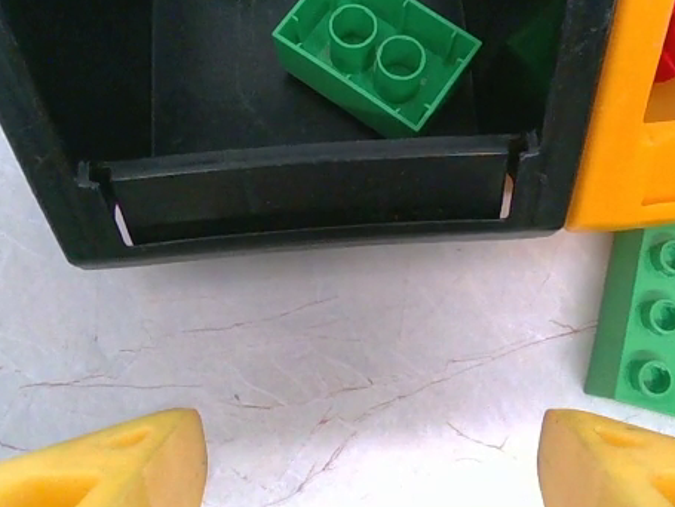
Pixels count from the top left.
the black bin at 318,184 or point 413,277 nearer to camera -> black bin at 318,184
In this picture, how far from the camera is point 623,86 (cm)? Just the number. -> 11.4
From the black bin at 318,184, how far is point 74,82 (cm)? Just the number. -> 5.7
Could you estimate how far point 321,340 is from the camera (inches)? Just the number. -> 6.6
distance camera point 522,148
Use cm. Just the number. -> 12.8
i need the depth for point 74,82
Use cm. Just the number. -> 12.7
